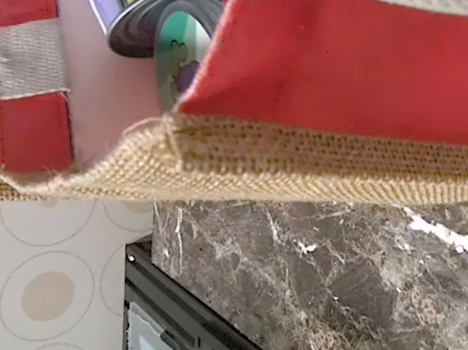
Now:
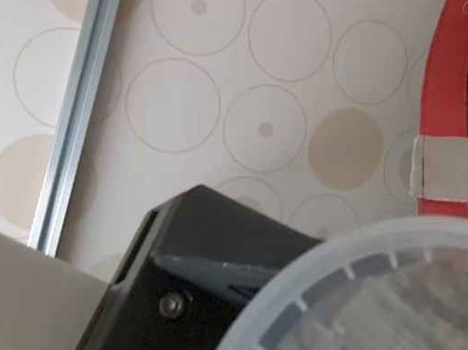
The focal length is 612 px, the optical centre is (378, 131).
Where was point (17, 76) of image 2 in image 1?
out of view
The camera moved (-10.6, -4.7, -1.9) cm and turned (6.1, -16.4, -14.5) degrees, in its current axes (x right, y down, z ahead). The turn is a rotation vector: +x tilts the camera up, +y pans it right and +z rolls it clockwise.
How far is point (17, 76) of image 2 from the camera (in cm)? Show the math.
In image 1: out of view, so can't triangulate
Estimated depth ≈ 63.8 cm
